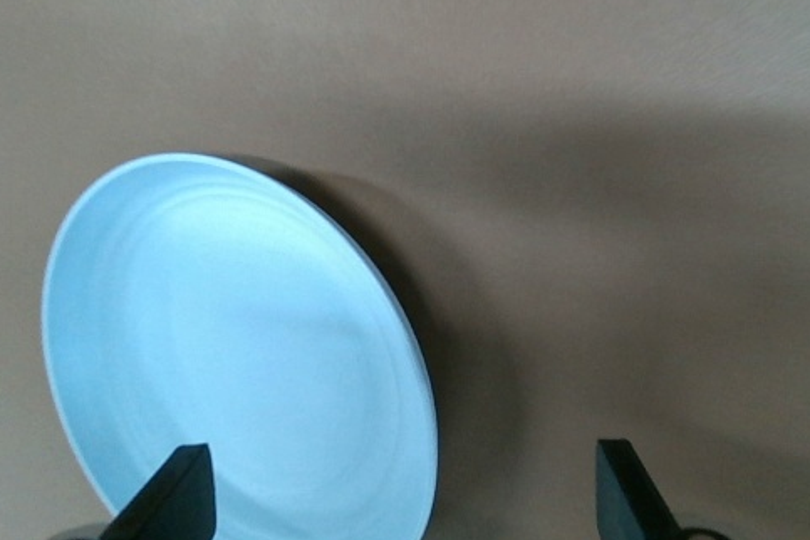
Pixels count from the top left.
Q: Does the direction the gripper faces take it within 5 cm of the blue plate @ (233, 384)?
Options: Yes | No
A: No
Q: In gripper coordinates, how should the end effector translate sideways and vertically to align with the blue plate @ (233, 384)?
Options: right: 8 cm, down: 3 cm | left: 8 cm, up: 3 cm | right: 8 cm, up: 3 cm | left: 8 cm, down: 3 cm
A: left: 8 cm, down: 3 cm
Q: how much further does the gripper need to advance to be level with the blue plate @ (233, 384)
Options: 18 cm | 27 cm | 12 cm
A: 12 cm
